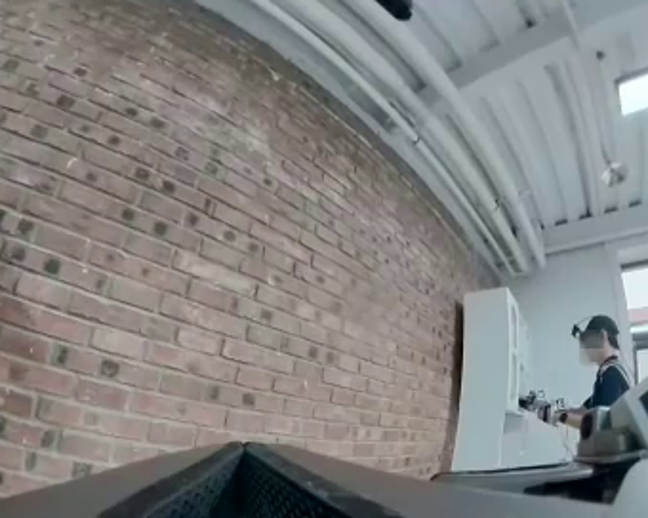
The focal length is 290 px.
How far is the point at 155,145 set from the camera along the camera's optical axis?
25.83 inches

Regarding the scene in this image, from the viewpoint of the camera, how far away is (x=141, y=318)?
524 mm

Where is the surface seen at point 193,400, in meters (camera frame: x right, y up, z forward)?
(-0.287, -0.325, 0.556)

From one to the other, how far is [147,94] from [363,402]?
121.3 cm

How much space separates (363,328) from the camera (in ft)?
3.47

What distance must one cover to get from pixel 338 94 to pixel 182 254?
1201 millimetres

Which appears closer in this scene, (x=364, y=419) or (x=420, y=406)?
(x=364, y=419)

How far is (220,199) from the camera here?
0.76 metres

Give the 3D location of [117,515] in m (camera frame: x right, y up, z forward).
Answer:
(-0.041, -0.056, 0.036)

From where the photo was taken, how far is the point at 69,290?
42.8 cm

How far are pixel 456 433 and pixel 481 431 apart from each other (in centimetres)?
24.8

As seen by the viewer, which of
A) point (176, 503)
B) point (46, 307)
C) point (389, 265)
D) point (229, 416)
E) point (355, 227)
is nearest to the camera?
point (176, 503)

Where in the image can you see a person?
[603,376]

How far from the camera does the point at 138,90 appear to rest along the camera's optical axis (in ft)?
2.17

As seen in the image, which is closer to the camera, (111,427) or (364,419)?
(111,427)

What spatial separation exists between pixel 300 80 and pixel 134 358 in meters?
1.28

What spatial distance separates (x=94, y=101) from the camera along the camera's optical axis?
0.56 m

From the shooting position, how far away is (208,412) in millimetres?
575
